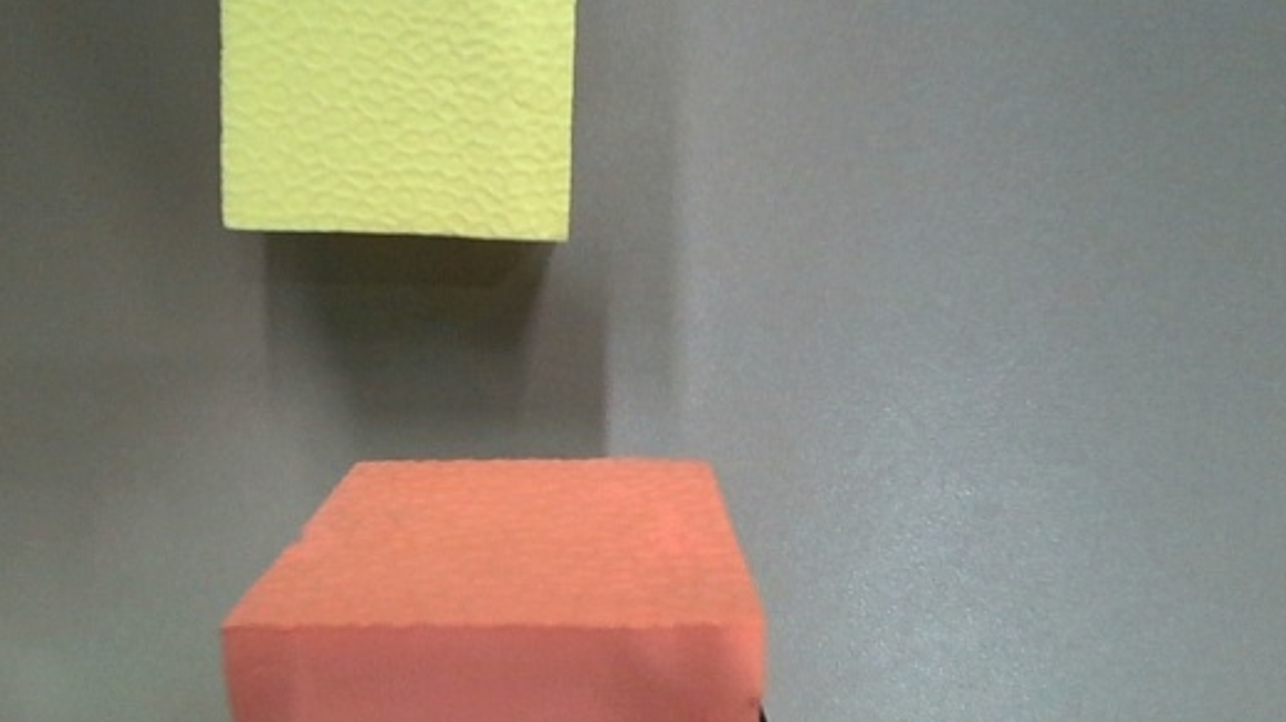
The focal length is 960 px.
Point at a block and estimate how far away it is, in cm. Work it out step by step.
Location: (495, 668)
Edge pixels: (231, 697), (760, 697)
Span in the image = 760 − 231 = 529 px
Real span ≈ 6.0 cm
Distance = focal length × real span ÷ span in the image = 960 × 6.0 ÷ 529 = 10.9 cm
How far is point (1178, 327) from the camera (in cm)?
22.2
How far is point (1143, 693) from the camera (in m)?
0.235
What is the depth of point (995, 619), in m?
0.235
